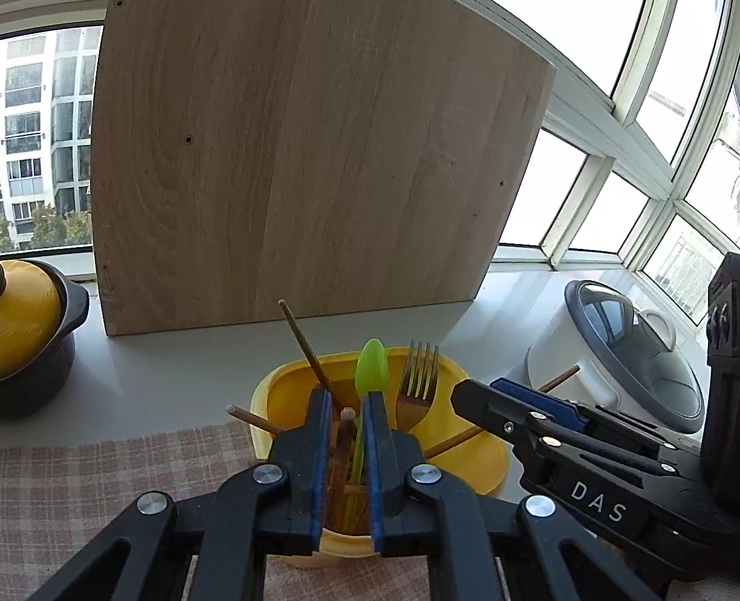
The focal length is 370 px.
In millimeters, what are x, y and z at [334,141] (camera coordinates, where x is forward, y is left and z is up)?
(344, 34, 158)

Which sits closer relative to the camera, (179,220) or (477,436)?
(477,436)

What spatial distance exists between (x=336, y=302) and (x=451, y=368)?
0.245 m

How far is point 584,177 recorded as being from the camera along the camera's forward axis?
0.774 meters

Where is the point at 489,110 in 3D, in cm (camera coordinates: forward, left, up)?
(41.3, -15.5, 24.1)

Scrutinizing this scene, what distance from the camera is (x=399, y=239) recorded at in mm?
463

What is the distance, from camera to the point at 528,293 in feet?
2.422

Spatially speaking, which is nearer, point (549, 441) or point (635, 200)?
point (549, 441)

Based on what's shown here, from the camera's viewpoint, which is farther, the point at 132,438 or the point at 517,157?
the point at 517,157

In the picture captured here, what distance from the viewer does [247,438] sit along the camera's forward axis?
30.1cm

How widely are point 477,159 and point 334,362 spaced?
357mm

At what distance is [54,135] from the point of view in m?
0.282

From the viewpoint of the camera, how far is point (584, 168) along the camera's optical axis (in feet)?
2.518

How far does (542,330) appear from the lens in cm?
63.7

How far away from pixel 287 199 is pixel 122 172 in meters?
0.164

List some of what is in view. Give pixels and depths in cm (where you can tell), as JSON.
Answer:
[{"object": "metal fork", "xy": [419, 377], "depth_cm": 24.0}, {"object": "brown chopstick", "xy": [342, 457]}, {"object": "yellow container", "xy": [282, 403], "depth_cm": 20.9}, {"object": "green spoon", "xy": [372, 365], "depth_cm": 22.7}, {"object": "checked cloth", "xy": [41, 499]}]

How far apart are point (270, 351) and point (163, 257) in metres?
0.154

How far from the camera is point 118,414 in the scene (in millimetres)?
268
